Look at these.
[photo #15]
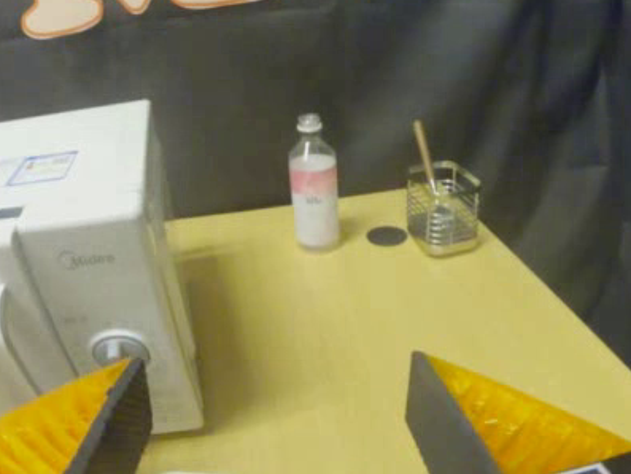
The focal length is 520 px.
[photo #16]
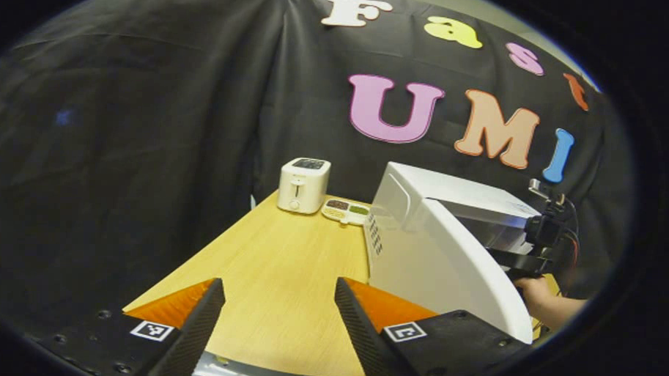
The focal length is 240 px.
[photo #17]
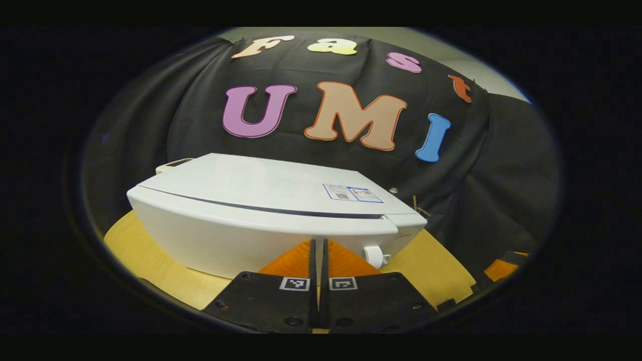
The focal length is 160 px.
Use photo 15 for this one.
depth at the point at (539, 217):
87.7 centimeters.
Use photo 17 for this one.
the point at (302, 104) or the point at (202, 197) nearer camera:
The point at (202, 197).
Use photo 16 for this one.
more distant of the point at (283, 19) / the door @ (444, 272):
The point at (283, 19).
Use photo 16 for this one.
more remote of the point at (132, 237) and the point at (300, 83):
The point at (300, 83).
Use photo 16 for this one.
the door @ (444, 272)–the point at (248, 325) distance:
27.2 centimeters.
